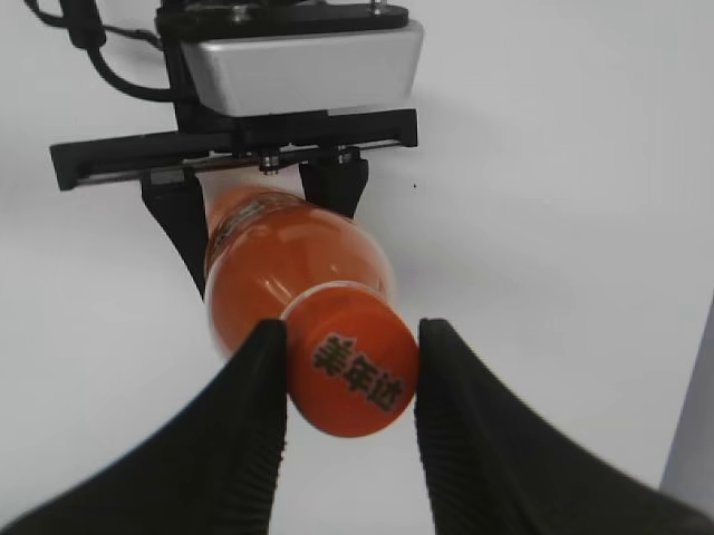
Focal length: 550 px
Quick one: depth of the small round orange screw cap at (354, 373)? Roughly 0.114m.
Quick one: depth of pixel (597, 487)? Roughly 0.063m.
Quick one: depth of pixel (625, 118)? Roughly 0.403m.
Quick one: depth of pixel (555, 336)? Roughly 0.411m.
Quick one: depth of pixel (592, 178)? Roughly 0.403m.
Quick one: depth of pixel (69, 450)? Roughly 0.327m.
